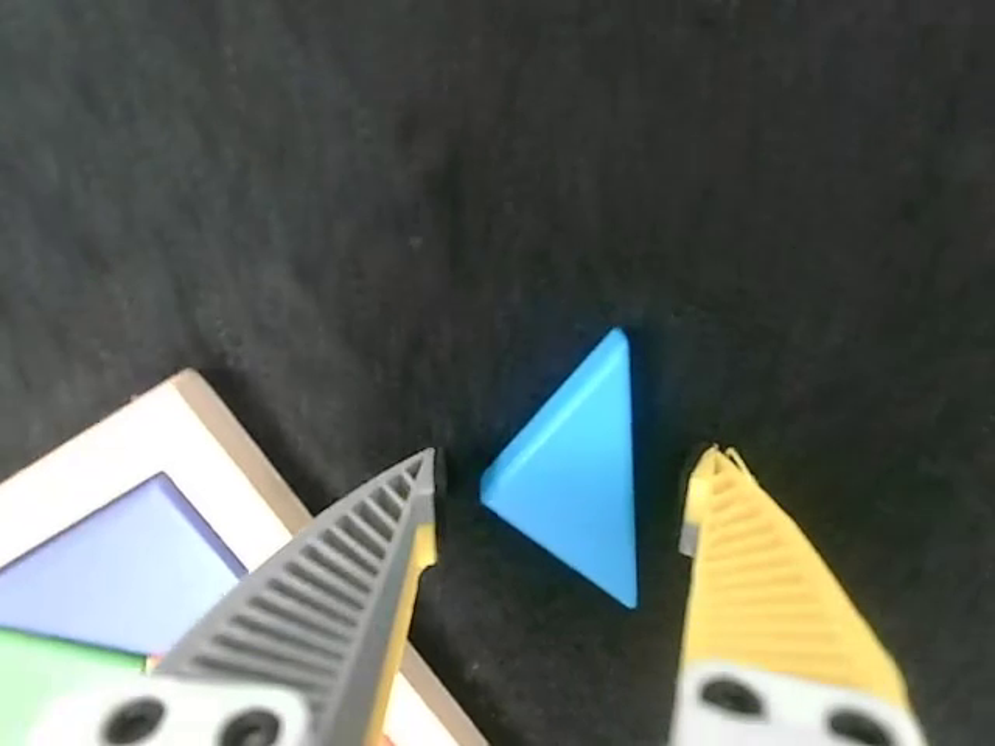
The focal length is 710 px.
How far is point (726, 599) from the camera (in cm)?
9.0
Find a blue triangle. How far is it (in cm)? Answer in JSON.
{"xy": [583, 476], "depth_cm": 11.0}
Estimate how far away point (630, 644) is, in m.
0.128
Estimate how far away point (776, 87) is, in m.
0.098
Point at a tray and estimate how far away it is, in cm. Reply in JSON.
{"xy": [212, 418], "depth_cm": 11.0}
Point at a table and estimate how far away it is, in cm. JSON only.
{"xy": [467, 156], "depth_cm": 10.0}
